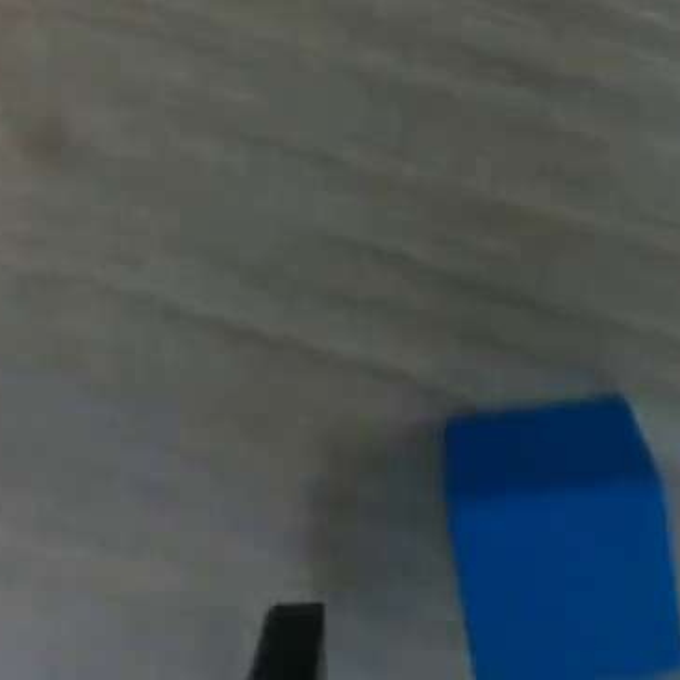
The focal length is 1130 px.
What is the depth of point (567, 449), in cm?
14.1
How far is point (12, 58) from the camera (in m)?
0.146
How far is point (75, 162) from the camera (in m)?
0.149
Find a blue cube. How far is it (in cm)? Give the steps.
Pixel: (554, 490)
Edge pixels: (456, 559), (667, 531)
Span in the image = sqrt((667 - 456)^2 + (559 - 531)^2) = 213 px
Actual span: about 2.5 cm
Distance from the camera = focal length * actual span / span in the image = 1130 * 2.5 / 213 = 13.3 cm
